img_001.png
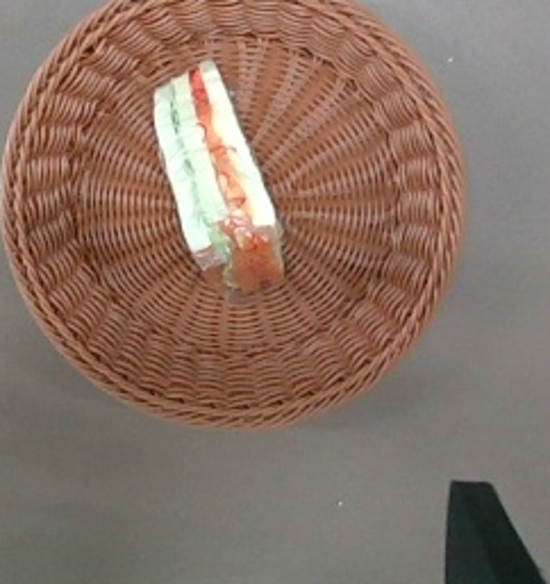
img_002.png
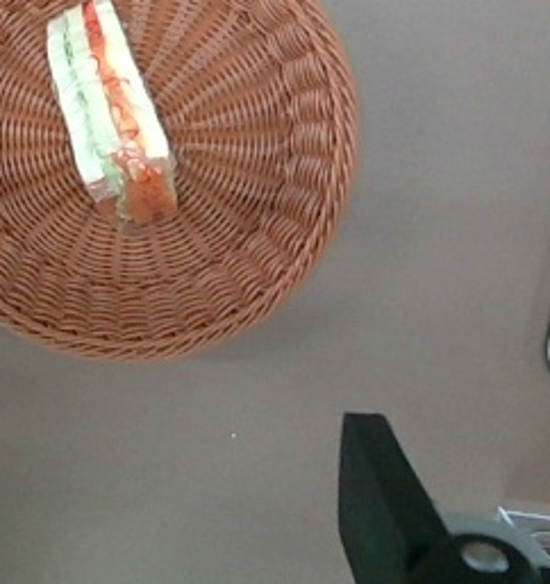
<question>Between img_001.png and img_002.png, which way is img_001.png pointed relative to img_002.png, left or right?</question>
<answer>Left</answer>
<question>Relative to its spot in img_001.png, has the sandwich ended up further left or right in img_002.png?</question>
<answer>Left</answer>
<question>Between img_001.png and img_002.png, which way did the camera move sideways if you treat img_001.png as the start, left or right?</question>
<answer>Right</answer>
